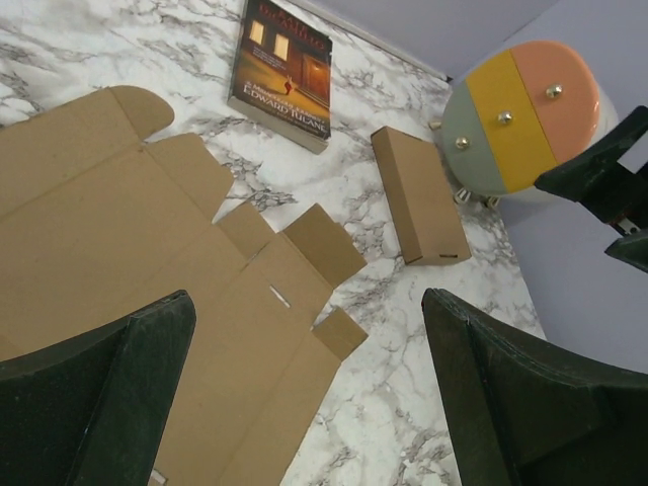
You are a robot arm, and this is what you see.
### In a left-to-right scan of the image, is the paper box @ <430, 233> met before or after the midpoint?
after

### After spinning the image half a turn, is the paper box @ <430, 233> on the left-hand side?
yes

